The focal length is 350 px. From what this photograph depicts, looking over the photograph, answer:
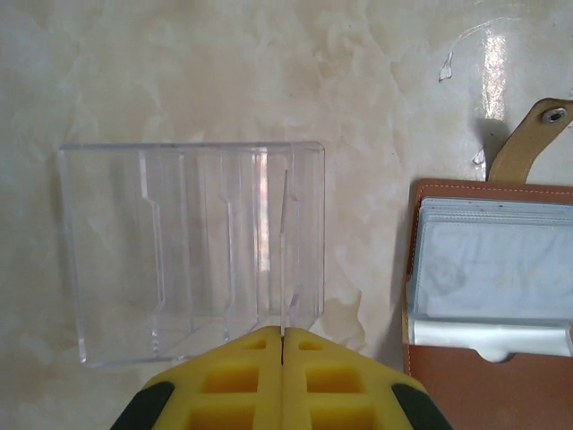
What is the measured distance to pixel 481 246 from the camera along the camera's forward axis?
195 millimetres

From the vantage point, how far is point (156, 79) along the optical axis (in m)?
0.203

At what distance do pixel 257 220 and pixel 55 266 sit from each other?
13.5cm

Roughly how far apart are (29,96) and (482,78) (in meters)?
0.263

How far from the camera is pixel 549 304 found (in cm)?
19.8

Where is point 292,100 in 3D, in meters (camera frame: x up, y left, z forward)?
(0.067, -0.007, 0.201)

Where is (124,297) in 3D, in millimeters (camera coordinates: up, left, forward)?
(-51, 100, 225)

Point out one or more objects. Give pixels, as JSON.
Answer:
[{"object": "clear box", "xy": [179, 260]}]

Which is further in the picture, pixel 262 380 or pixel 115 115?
pixel 115 115

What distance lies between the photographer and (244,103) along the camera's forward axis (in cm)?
20.3

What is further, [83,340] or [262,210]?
[83,340]

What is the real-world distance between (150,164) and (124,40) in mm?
72

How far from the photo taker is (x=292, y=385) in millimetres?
63

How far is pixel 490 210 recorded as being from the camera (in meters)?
0.198

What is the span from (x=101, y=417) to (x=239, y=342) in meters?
0.223

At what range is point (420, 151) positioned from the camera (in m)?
0.203

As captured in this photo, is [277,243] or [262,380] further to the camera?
[277,243]

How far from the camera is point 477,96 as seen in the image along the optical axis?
19.6 centimetres
